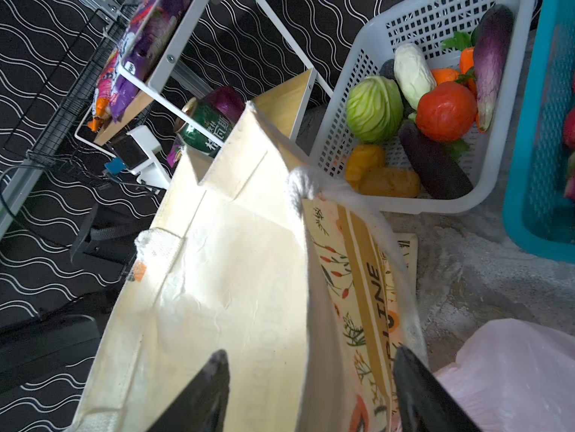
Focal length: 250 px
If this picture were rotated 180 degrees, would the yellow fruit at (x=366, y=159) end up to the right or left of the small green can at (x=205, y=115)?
left
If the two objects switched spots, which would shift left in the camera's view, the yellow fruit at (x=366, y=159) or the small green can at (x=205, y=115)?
the yellow fruit
